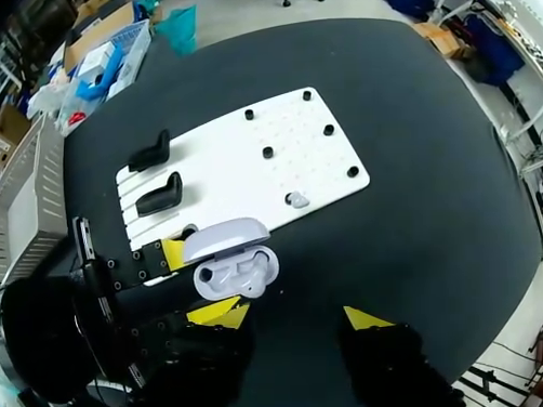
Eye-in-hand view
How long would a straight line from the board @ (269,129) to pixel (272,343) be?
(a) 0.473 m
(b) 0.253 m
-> b
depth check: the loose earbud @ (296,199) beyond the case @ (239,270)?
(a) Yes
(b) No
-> a
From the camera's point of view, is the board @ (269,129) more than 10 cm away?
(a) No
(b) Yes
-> b
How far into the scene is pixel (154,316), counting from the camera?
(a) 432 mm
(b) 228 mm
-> b
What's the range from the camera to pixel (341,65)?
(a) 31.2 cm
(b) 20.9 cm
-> a
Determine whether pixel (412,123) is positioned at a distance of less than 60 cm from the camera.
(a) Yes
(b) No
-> a
